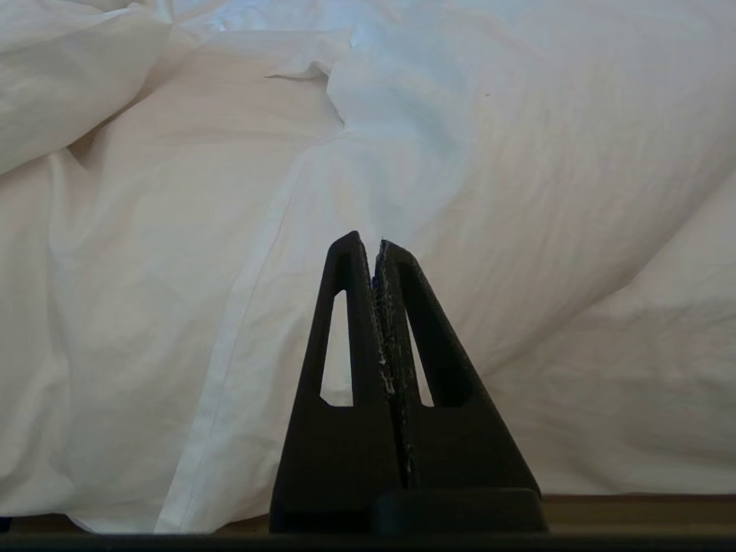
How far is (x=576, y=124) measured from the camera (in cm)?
30.9

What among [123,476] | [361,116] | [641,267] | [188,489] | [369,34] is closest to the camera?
[188,489]

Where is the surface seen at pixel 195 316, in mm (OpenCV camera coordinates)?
(-100, 23, 281)

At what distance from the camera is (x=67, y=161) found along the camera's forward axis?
0.336 meters

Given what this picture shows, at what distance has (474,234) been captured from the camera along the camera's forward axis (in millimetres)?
281

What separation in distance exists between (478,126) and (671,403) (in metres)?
0.265

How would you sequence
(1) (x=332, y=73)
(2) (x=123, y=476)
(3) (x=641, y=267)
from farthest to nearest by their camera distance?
(1) (x=332, y=73) > (3) (x=641, y=267) > (2) (x=123, y=476)

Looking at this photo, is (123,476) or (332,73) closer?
(123,476)

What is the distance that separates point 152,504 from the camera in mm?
307

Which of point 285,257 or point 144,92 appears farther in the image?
point 144,92

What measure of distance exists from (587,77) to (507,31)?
0.238 feet

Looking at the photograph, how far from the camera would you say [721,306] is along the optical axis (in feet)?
1.167

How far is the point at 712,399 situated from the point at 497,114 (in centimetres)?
27.4

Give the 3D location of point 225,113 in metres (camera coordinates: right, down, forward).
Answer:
(-0.112, -0.127, 0.386)

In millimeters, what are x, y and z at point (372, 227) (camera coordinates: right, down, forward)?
(2, -28, 293)

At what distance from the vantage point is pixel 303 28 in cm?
60.0

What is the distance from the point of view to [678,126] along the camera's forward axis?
0.327 meters

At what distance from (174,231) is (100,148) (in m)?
0.109

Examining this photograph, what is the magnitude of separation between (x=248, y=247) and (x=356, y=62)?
21.7 centimetres

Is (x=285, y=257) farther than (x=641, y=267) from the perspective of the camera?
No

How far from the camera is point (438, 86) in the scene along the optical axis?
33.5cm

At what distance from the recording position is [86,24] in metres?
0.311

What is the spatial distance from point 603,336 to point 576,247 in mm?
94
